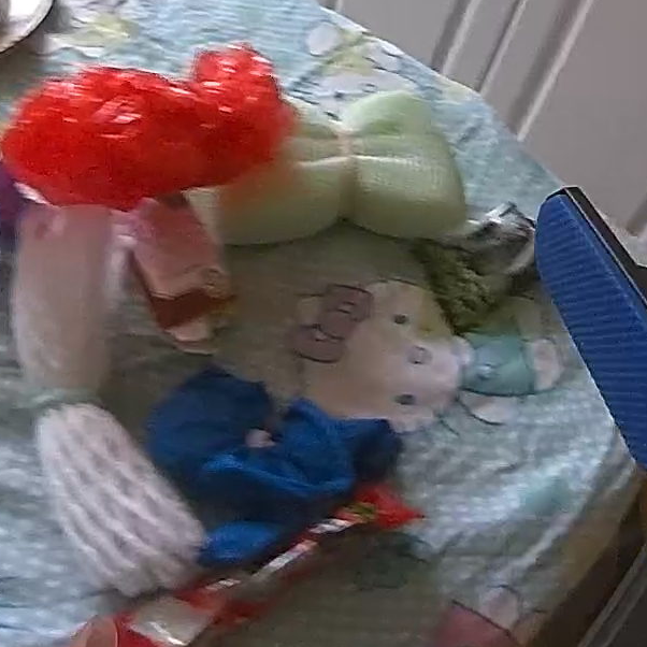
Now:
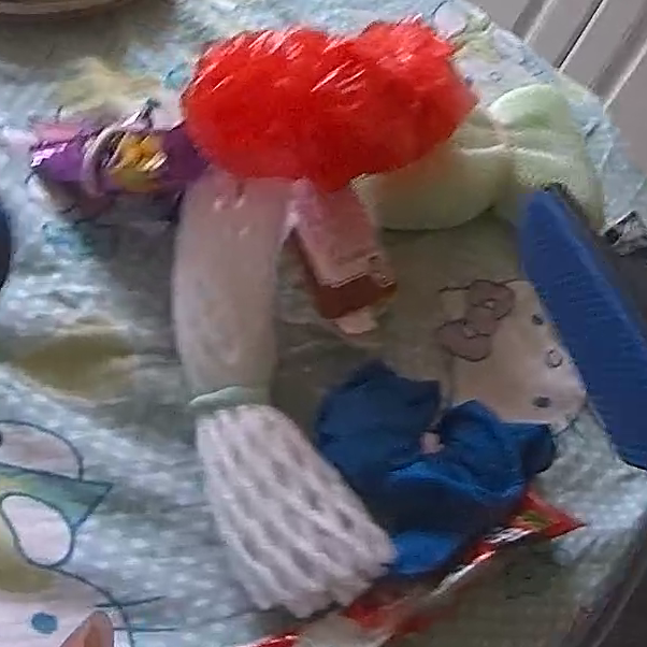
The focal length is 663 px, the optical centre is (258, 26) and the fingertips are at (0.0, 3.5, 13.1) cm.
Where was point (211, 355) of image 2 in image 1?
[40, 362]
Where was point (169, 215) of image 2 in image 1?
[11, 246]
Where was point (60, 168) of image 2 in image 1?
out of view
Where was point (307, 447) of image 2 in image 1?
[125, 441]
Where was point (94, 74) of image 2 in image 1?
out of view
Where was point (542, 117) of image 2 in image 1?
[394, 123]
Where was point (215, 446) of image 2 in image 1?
[48, 442]
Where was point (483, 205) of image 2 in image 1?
[333, 215]
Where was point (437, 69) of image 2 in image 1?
[251, 90]
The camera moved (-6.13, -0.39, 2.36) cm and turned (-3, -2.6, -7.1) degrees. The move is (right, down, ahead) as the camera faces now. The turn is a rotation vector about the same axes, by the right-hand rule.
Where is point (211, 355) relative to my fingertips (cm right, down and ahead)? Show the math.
Match in image 1: (40, 362)
Lens distortion: too large to triangulate
Depth by eye ≈ 17.3 cm
Right of the camera ≈ -1.4 cm
Down from the camera ≈ 9.4 cm
Offset = (right, down, depth) - fingertips = (-1.4, 9.4, 17.3) - (0.0, 3.5, 13.1) = (-1.4, 5.9, 4.2) cm
If I closed now, would that point be between the fingertips? no
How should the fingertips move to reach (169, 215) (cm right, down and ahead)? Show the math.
Match in image 1: (11, 246)
Lens distortion: too large to triangulate
Depth by eye ≈ 23.4 cm
Right of the camera ≈ -3.3 cm
Down from the camera ≈ 6.9 cm
Offset = (right, down, depth) - fingertips = (-3.3, 6.9, 23.4) - (0.0, 3.5, 13.1) = (-3.3, 3.4, 10.3) cm
If I closed now, would that point be between the fingertips? no
